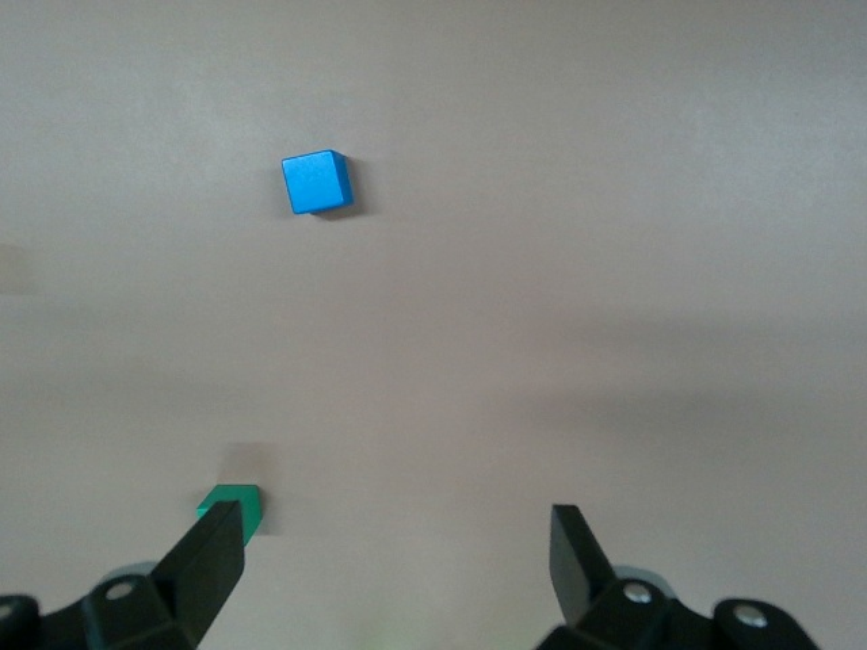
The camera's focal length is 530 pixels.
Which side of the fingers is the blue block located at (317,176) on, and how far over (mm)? left by 93 millimeters
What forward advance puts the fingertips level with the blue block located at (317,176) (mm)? 327 millimeters
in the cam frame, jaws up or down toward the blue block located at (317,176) up
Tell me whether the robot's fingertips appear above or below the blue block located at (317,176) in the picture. below
